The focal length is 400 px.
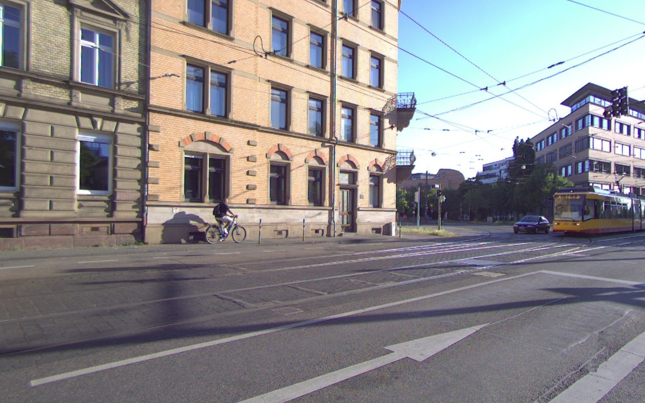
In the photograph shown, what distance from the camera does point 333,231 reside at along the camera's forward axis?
21.4 m

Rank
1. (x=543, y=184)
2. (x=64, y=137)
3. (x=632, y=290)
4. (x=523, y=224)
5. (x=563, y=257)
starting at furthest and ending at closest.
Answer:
1. (x=543, y=184)
2. (x=523, y=224)
3. (x=64, y=137)
4. (x=563, y=257)
5. (x=632, y=290)

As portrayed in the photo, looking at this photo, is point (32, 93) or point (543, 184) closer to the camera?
point (32, 93)

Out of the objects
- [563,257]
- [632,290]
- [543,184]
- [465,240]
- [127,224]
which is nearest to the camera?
[632,290]

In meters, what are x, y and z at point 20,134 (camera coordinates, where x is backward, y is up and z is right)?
(-12.54, 2.00, -9.45)

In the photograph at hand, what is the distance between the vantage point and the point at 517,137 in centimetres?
7373

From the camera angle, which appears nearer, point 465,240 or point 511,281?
point 511,281

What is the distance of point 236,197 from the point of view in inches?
689

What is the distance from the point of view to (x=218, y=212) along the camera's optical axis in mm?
16011

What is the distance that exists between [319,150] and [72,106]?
11.1 m

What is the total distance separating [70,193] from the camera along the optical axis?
528 inches

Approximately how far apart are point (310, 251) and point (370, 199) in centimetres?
1172

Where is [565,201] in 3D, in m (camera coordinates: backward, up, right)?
(-28.57, -0.02, 17.54)

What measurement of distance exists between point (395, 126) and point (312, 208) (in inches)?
340

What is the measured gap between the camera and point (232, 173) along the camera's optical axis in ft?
56.9

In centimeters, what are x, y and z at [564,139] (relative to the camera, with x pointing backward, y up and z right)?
(-7179, 1082, 4380)

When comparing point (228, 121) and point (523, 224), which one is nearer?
point (228, 121)

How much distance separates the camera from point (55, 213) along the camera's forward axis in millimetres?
13129

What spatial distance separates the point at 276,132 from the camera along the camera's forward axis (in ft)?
62.7

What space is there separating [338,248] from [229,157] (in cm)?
634

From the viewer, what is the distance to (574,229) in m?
29.0

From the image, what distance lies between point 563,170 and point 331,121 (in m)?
67.0

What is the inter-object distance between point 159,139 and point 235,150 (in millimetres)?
3256
